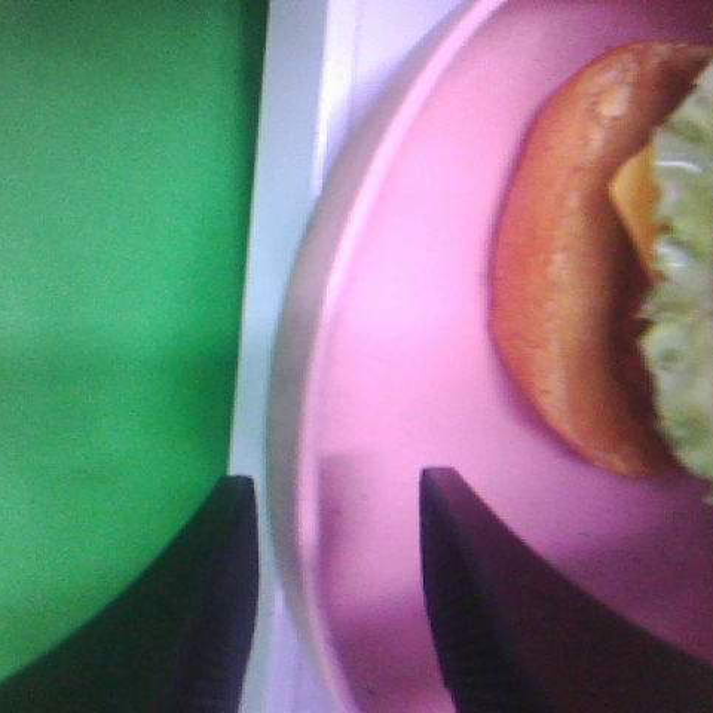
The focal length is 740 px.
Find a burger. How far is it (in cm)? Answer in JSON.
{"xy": [649, 256], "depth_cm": 16.4}
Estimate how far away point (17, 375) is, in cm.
17.6
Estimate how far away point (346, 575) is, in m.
0.172
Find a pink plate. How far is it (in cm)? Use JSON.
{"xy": [392, 386], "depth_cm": 18.1}
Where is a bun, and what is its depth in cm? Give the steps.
Location: (566, 274)
Edges: (574, 445), (614, 49)
Apparent span = √((614 - 574)² + (445 - 49)²) = 398 px
Real span ≈ 9.9 cm
Distance = focal length × real span / apparent span = 740 × 9.9 / 398 = 18.4 cm
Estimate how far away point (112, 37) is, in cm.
18.2
